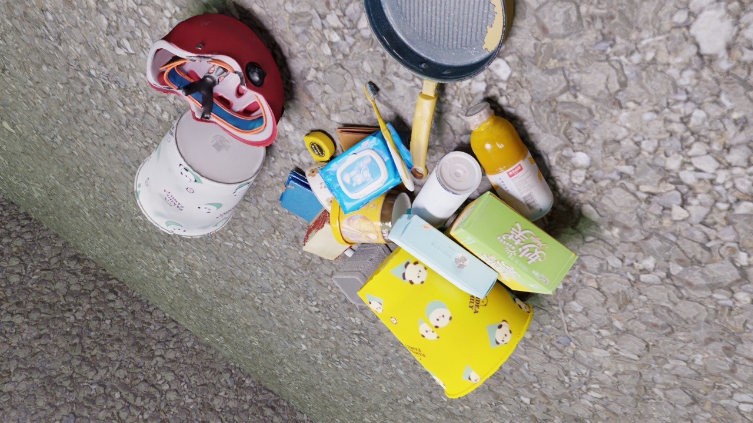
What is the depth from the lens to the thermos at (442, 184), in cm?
86.2
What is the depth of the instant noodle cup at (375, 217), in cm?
97.1
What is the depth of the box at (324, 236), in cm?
115.5
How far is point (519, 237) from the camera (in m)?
0.81
